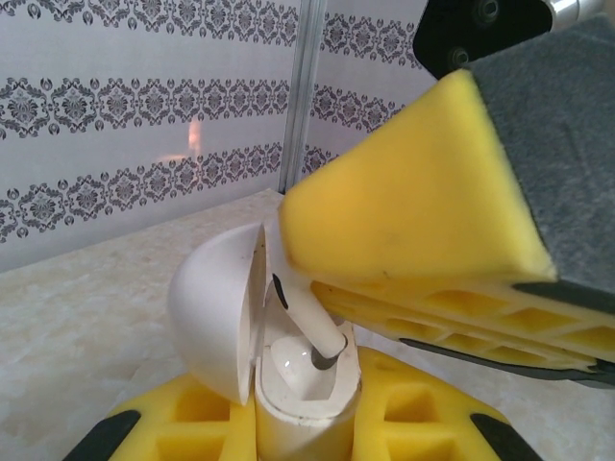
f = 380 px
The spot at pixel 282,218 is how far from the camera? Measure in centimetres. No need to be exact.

7cm

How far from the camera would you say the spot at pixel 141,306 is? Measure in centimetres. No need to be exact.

47cm

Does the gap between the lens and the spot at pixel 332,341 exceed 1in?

Yep

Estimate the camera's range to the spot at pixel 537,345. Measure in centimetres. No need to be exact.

7cm

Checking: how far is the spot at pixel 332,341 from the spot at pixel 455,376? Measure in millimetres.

434mm

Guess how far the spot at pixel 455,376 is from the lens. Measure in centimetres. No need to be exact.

44cm

